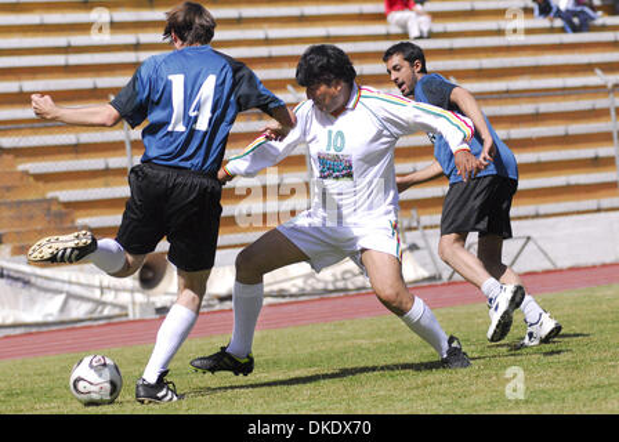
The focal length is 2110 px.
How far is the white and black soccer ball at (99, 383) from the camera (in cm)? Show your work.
Edges: (69, 380), (122, 380)
Real size ≈ 27.6 cm
Size in the image = 122 − 69 = 53 px
Distance from the camera = focal length × real size ÷ size in the image = 2110 × 27.6 ÷ 53 = 1098.8 cm
